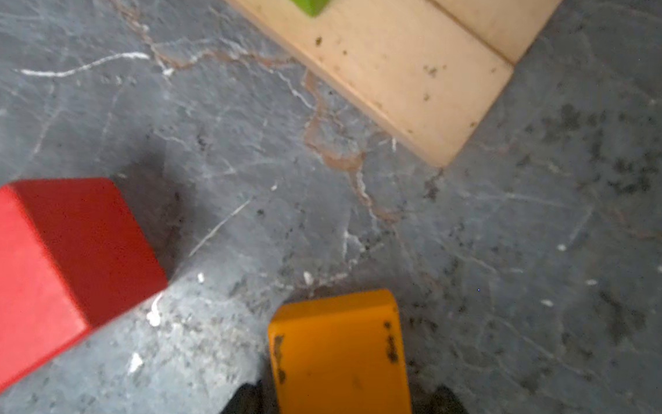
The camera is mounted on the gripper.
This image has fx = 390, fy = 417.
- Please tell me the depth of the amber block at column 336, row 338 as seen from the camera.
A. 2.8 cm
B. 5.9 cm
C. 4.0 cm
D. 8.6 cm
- D
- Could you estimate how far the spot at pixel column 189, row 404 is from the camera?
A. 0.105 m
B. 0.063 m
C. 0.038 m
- A
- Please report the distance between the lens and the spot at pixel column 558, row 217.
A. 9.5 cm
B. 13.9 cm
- A
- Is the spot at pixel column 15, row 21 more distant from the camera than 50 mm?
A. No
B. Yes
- B
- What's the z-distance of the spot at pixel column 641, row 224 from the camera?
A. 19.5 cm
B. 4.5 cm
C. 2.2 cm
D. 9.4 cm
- D
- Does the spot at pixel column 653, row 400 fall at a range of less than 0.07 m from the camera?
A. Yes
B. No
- B
